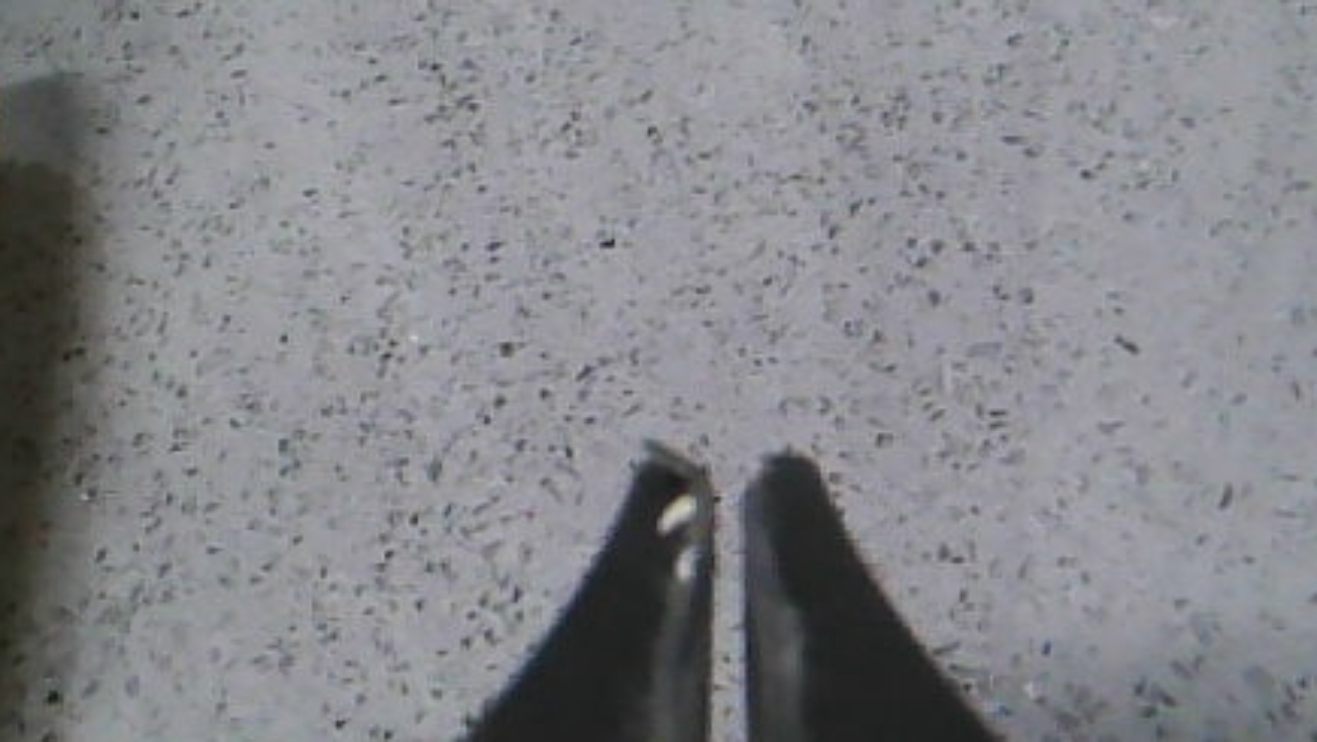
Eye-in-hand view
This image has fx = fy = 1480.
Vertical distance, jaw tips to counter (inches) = 4
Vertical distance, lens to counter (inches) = 8
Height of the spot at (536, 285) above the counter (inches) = 0
